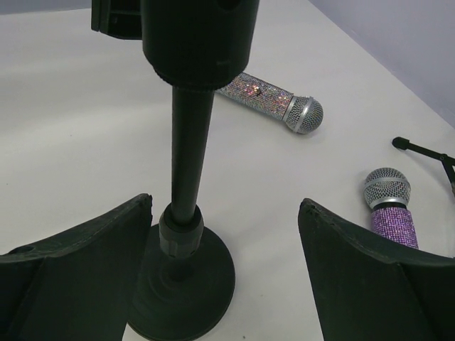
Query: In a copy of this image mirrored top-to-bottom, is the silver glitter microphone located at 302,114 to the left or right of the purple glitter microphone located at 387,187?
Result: Left.
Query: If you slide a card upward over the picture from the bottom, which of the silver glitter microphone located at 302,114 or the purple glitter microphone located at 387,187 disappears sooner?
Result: The purple glitter microphone.
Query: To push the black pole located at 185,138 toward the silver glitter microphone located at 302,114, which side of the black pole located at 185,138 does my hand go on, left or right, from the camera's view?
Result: Left.
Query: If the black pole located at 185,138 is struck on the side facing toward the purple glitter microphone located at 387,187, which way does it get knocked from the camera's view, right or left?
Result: Left.
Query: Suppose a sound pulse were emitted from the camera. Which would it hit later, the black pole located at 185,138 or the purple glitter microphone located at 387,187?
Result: The purple glitter microphone.
